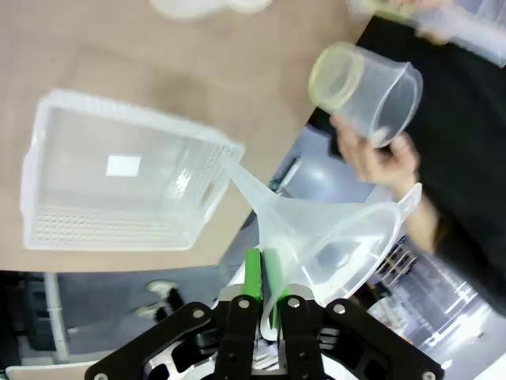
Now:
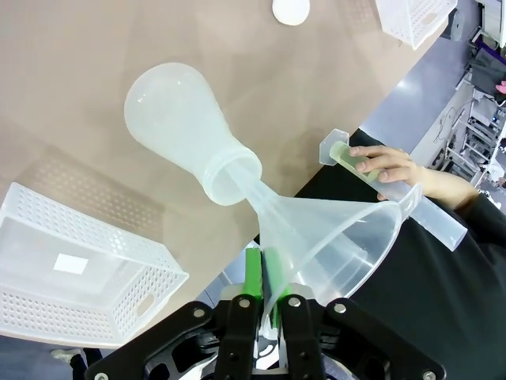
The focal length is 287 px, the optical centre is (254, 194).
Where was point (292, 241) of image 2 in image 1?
moved
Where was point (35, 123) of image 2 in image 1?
[65, 27]
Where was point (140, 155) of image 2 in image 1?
[171, 34]
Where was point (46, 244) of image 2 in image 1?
[95, 147]
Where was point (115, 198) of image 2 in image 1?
[156, 82]
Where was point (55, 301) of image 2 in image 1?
[115, 213]
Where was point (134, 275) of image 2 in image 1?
[192, 169]
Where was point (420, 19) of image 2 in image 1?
out of view
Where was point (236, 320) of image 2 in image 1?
on the gripper
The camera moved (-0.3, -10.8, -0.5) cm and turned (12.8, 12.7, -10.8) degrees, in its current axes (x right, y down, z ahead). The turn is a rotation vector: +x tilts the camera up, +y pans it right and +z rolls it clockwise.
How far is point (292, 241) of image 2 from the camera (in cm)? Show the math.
Same point in image 1: it moved, so can't triangulate
Estimated depth ≈ 13.0 cm
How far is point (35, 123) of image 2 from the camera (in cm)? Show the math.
Same point in image 1: (65, 27)
Lens distortion: too large to triangulate
Estimated depth ≈ 23.4 cm
